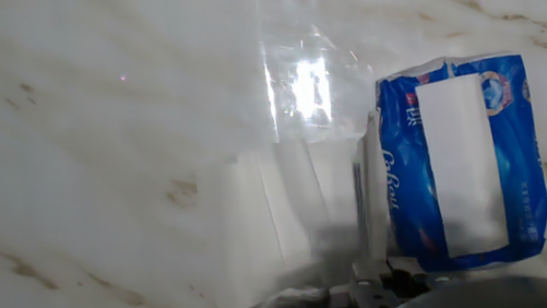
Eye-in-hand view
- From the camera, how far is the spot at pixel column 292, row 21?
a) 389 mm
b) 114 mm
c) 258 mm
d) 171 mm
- a) 389 mm
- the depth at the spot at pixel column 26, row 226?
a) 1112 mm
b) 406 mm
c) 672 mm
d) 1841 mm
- b) 406 mm
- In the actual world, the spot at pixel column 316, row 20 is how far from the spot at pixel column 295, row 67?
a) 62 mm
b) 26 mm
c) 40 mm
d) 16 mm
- c) 40 mm
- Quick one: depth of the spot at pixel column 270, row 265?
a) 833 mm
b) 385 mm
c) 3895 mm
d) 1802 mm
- b) 385 mm
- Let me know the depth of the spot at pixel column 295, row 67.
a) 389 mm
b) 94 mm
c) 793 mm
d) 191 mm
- a) 389 mm
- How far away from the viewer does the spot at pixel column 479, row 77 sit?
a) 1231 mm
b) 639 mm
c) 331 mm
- c) 331 mm
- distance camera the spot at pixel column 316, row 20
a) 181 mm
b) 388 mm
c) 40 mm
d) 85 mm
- b) 388 mm
